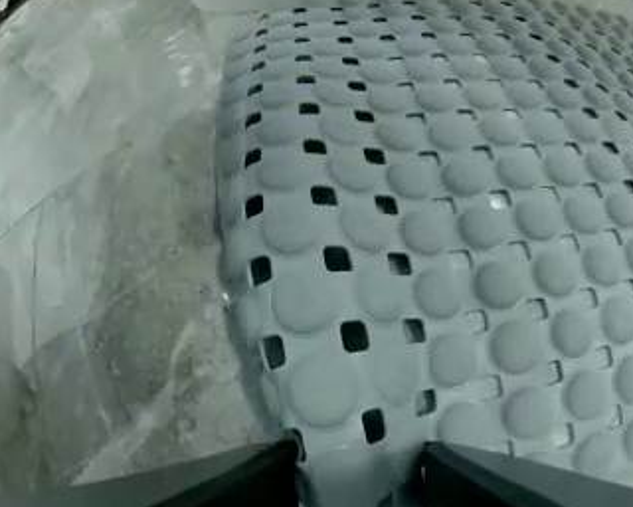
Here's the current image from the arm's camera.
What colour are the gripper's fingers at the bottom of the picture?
Black or very dark grey

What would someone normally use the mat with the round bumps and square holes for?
It is normally used to stop people slipping on a wet floor, such as in a bath or shower.

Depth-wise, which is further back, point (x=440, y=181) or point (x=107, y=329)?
point (x=107, y=329)

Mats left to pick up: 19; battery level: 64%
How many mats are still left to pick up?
19 mats

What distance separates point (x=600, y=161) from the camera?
11.1 centimeters

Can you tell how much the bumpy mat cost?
No, the photo doesn't show what the mat cost.

